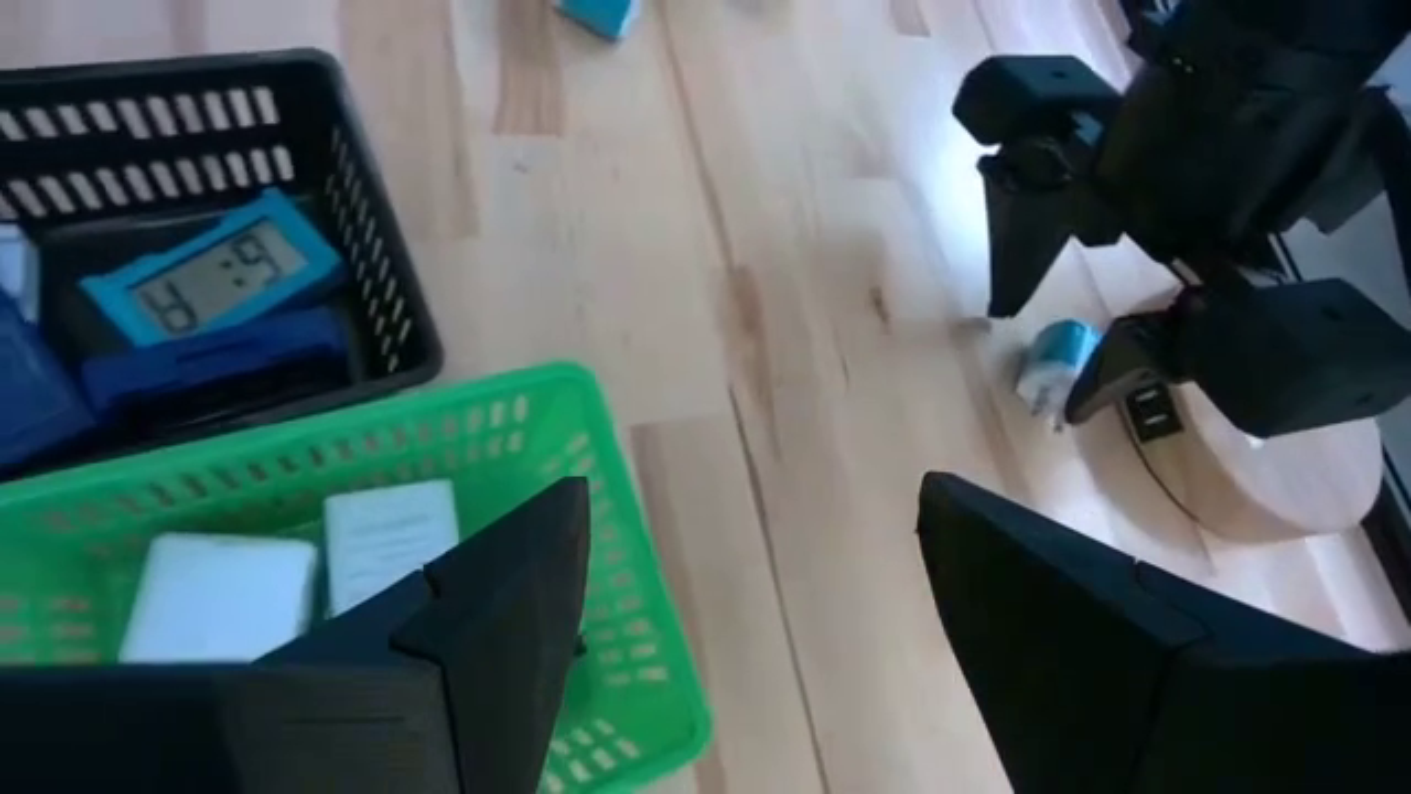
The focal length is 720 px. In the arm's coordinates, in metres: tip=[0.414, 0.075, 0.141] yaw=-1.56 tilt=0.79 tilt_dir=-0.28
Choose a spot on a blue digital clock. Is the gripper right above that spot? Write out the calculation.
Blue digital clock: pixel (261, 263)
Going straight down, the gripper lands at: (643, 589)
Gap right in the image ≈ -0.122 m
Gap up in the image ≈ 0.100 m
Image right, in the arm's axes = (cos(yaw), sin(yaw)) = (cos(-1.56), sin(-1.56)) = (0.011, -1.000)
Image up, in the arm's axes = (-sin(yaw), cos(yaw)) = (1.000, 0.011)
Move = gap right × image right + gap up × image up = -0.122 × (0.011, -1.000) + 0.100 × (1.000, 0.011) = (0.099, 0.123) m
Goal = tip + move = (0.414, 0.075) + (0.099, 0.123) = (0.513, 0.198) m
Distance to move = √(0.099² + 0.123²) = 0.158 m
Lined up (within 0.02 m)? 0.158 ≥ 0.02, so no
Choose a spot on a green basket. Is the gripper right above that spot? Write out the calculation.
Green basket: pixel (508, 431)
Going straight down, the gripper lands at: (643, 589)
Gap right in the image ≈ -0.039 m
Gap up in the image ≈ 0.049 m
Image right, in the arm's axes = (cos(yaw), sin(yaw)) = (cos(-1.56), sin(-1.56)) = (0.011, -1.000)
Image up, in the arm's axes = (-sin(yaw), cos(yaw)) = (1.000, 0.011)
Move = gap right × image right + gap up × image up = -0.039 × (0.011, -1.000) + 0.049 × (1.000, 0.011) = (0.049, 0.040) m
Goal = tip + move = (0.414, 0.075) + (0.049, 0.040) = (0.463, 0.115) m
Distance to move = √(0.049² + 0.040²) = 0.063 m
Lined up (within 0.02 m)? 0.063 ≥ 0.02, so no
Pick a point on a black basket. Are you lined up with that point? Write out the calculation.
Black basket: pixel (148, 144)
Going straight down, the gripper lands at: (643, 589)
Gap right in the image ≈ -0.153 m
Gap up in the image ≈ 0.125 m
Image right, in the arm's axes = (cos(yaw), sin(yaw)) = (cos(-1.56), sin(-1.56)) = (0.011, -1.000)
Image up, in the arm's axes = (-sin(yaw), cos(yaw)) = (1.000, 0.011)
Move = gap right × image right + gap up × image up = -0.153 × (0.011, -1.000) + 0.125 × (1.000, 0.011) = (0.123, 0.154) m
Goal = tip + move = (0.414, 0.075) + (0.123, 0.154) = (0.537, 0.229) m
Distance to move = √(0.123² + 0.154²) = 0.197 m
Lined up (within 0.02 m)? 0.197 ≥ 0.02, so no
